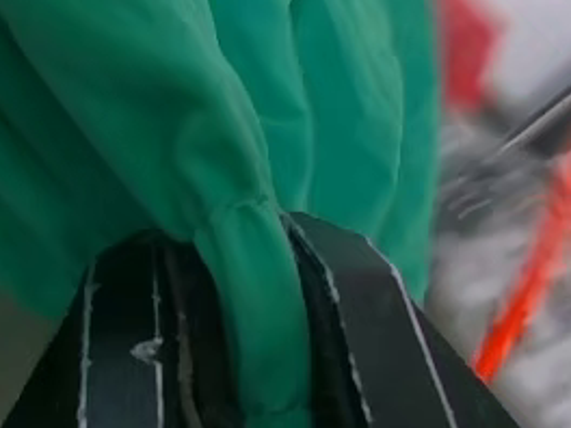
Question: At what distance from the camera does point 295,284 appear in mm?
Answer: 76 millimeters

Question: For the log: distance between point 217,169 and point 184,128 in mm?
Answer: 5 millimeters

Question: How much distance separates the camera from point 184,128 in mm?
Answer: 80 millimeters

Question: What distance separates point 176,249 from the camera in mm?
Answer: 79 millimeters

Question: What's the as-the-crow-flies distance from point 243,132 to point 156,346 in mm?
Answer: 23 millimeters

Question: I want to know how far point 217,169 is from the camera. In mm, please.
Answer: 80 millimeters

